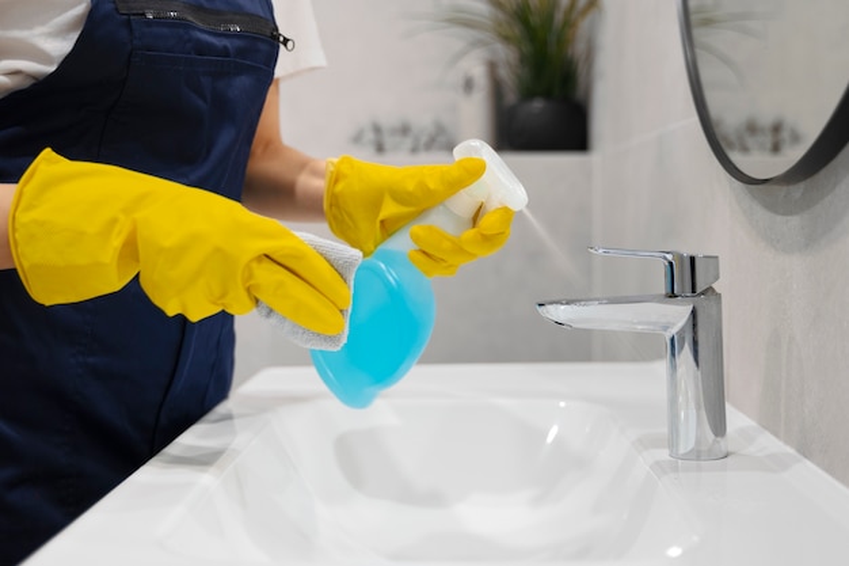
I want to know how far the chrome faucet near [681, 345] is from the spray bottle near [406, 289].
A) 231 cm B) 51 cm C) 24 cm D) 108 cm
C
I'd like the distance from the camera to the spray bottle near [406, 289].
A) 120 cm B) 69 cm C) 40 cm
A
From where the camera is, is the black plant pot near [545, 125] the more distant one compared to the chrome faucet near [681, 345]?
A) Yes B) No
A
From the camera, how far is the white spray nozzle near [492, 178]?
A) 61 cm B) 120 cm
B
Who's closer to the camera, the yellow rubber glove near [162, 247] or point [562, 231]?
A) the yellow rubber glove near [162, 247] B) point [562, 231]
A
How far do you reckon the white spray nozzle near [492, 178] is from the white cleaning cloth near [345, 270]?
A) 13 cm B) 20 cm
B
